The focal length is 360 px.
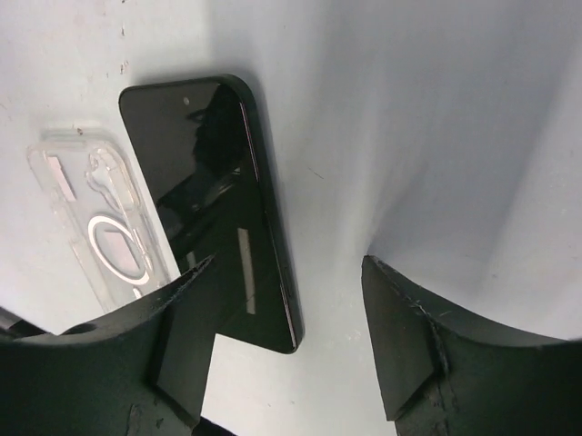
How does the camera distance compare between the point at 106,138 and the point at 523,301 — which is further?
the point at 106,138

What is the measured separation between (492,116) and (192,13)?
11.2 cm

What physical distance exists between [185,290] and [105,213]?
0.499 feet

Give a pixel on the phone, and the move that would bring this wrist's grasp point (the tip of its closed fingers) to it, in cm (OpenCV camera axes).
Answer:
(205, 200), offset (-4.0, -2.6, 1.5)

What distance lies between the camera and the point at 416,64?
0.356 feet

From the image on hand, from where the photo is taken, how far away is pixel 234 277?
18.3cm

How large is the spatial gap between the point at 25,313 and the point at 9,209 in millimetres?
171

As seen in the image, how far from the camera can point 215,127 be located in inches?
5.56

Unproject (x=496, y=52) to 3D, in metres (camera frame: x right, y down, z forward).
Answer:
(0.056, -0.047, 0.098)

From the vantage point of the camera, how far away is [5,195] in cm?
27.3

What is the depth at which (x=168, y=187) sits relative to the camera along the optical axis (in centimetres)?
17.1

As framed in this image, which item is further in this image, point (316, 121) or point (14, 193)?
point (14, 193)

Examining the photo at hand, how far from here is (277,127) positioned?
5.52 inches

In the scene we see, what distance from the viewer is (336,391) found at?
0.670ft

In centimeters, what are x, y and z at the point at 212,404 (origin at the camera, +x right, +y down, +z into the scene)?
(-6.7, 15.0, 28.6)

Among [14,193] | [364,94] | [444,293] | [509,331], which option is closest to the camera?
[509,331]

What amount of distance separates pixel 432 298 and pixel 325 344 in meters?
0.106

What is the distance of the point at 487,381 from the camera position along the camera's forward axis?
0.176 feet
